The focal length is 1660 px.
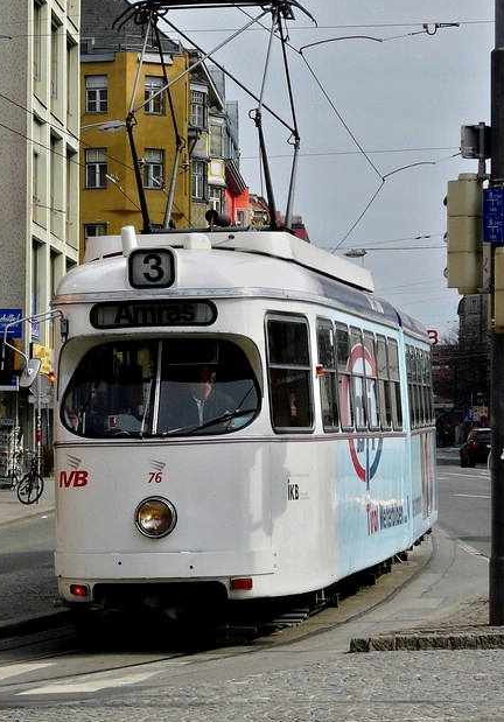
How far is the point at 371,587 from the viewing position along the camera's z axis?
58.8 ft

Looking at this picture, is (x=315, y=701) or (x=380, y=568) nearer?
(x=315, y=701)

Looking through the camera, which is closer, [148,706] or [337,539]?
[148,706]

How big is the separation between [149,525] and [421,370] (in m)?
10.3

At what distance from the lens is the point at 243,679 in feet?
34.5

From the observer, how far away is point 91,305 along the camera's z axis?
41.9 ft

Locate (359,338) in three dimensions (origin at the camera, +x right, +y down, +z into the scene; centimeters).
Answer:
(103, -21, 1592)

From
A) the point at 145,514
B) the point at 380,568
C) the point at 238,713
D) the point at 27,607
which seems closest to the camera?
the point at 238,713

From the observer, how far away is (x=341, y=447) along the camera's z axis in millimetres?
14342

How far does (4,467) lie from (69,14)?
2093 centimetres

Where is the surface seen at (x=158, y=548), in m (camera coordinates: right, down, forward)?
(-0.69, 1.38, 12.23)

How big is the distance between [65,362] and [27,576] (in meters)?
6.23

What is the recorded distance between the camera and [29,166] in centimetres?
5192

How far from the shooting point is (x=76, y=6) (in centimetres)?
6199

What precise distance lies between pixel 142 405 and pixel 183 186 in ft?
214

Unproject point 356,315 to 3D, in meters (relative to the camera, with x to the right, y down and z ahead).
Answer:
(0.99, -0.43, 15.82)

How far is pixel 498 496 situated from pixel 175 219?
59820 mm

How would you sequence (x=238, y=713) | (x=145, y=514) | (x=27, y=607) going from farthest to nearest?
1. (x=27, y=607)
2. (x=145, y=514)
3. (x=238, y=713)

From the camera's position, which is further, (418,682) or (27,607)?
(27,607)

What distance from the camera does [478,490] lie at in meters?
44.3

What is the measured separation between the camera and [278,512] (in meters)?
12.7

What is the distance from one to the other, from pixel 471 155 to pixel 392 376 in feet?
17.2

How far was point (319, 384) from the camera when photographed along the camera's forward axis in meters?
13.6
